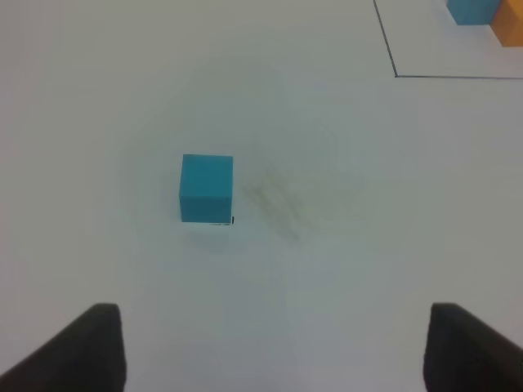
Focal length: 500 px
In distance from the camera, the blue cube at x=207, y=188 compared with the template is closer.
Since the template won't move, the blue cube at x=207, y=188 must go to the right in the image to meet it.
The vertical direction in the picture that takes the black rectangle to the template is up.
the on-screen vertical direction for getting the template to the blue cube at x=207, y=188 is down
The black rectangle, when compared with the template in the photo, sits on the left.
